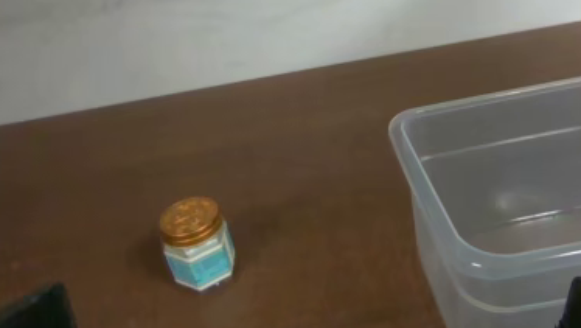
Prompt: Depth estimate for the spot at pixel <454, 280>, please. Use inches. Tell me briefly.
Response: 8.4 inches, roughly.

Prompt: Depth estimate for the spot at pixel <390, 30>, please. Use inches. Tell me briefly.
Response: 23.5 inches, roughly.

Prompt: Depth estimate for the spot at pixel <348, 92>, please. Use inches. Tell me briefly.
Response: 21.6 inches, roughly.

Prompt: Depth estimate for the spot at pixel <44, 313>, please. Use inches. Tell me briefly.
Response: 3.5 inches, roughly.

Prompt: Depth estimate for the spot at pixel <50, 58>, please. Use inches. Tell me briefly.
Response: 23.3 inches, roughly.

